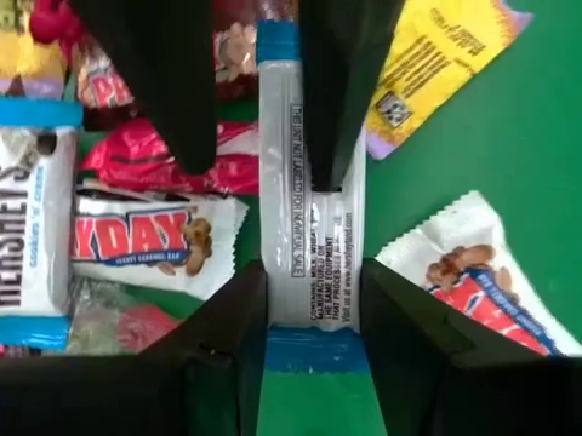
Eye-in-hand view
Input: What is the distance between the camera and the white-and-blue candy bar near <304, 230>? Tell me briefly.
Output: Around 0.101m.
Input: Please report the distance between the lens and the surface at <3, 61>. Answer in a sentence.
Output: Its depth is about 0.169m.
Input: what depth is the surface at <420, 402> at
Answer in a sentence.
Output: Its depth is about 0.072m.
Input: Estimate the distance from the camera to the surface at <278, 178>. Tell me briefly.
Output: Around 0.101m.
